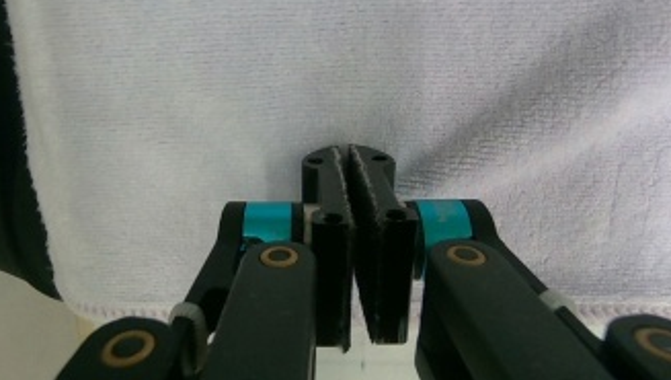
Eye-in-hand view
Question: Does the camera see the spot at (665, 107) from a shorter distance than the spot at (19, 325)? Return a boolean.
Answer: True

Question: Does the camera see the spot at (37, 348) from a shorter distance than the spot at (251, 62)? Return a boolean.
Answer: False

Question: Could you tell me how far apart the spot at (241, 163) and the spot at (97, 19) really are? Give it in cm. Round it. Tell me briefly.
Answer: Just about 5 cm.

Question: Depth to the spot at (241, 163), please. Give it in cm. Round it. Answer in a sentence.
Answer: The camera is 12 cm from the spot at (241, 163).

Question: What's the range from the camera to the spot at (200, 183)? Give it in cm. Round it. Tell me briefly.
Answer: Estimated at 12 cm.

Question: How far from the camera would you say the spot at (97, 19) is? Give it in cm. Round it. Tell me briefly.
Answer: Close to 10 cm.

